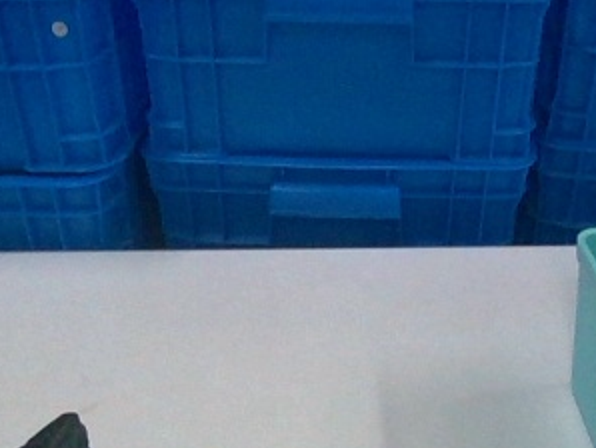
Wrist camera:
the point at (15, 175) depth (from camera): 0.61 metres
the point at (115, 5) depth (from camera): 0.59 metres
the point at (175, 243) depth (from camera): 0.69 metres
the point at (107, 199) depth (from camera): 0.62 metres
